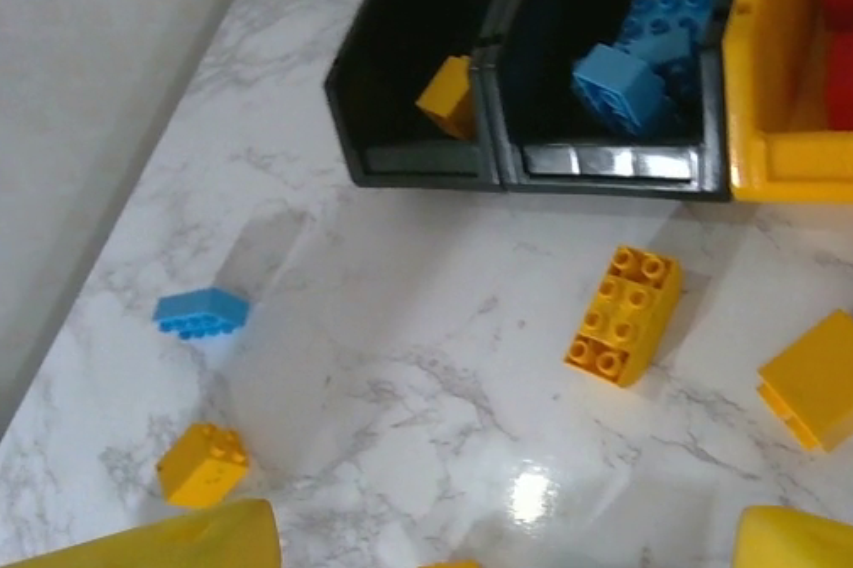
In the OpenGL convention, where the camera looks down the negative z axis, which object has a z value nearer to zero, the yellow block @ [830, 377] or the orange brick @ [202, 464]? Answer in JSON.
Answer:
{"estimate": "the yellow block"}
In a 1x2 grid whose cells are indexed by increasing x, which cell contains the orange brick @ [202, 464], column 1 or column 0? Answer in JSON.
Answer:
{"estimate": "column 0"}
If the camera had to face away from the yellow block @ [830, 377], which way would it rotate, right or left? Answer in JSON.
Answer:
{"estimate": "left"}
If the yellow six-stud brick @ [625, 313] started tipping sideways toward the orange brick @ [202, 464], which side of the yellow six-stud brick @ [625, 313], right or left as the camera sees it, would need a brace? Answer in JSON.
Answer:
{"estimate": "left"}
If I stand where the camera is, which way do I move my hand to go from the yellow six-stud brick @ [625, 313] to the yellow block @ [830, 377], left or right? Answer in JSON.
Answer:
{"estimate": "right"}
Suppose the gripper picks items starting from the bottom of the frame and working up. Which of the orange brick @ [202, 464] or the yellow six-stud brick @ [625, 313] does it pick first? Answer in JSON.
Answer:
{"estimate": "the orange brick"}
